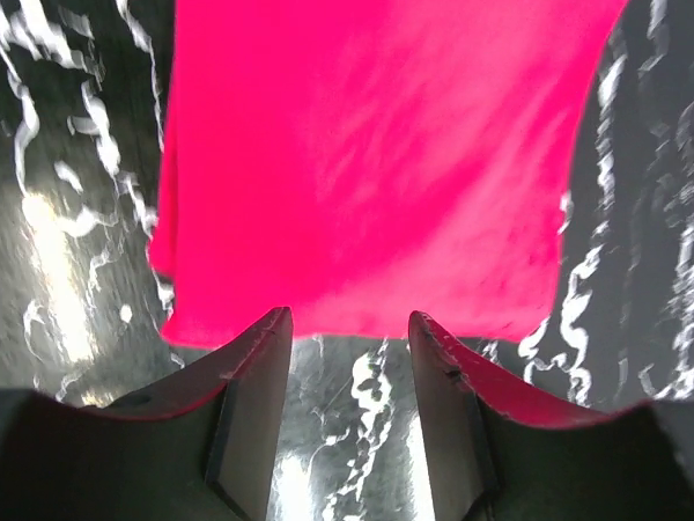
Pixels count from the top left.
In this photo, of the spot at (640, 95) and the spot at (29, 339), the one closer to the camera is the spot at (29, 339).
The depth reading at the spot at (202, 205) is 0.197 m.
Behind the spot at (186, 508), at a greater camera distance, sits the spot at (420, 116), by 0.151 m.
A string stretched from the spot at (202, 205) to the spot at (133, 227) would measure 0.044 m.
